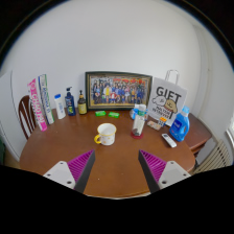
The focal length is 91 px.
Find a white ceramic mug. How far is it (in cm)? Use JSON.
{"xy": [106, 134], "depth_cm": 43.3}
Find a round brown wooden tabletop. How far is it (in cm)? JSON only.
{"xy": [104, 157], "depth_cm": 41.9}
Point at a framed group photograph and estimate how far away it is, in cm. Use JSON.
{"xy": [118, 90], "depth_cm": 77.1}
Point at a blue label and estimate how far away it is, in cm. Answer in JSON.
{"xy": [180, 126], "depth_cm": 51.3}
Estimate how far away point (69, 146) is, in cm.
44.0
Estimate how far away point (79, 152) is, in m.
0.425
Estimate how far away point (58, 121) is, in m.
0.615
